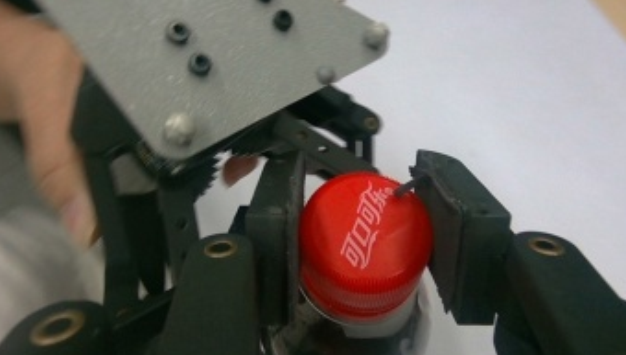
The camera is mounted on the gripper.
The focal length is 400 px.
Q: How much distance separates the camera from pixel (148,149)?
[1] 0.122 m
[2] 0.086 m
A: [1] 0.122 m
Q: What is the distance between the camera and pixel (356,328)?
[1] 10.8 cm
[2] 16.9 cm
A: [1] 10.8 cm
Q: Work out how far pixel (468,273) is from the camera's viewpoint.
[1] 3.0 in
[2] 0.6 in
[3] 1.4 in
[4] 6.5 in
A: [1] 3.0 in
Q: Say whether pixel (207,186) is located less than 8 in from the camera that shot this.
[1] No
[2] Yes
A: [2] Yes
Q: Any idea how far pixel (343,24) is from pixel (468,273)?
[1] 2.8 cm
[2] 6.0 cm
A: [2] 6.0 cm
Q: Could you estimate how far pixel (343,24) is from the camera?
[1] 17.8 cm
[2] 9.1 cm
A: [2] 9.1 cm
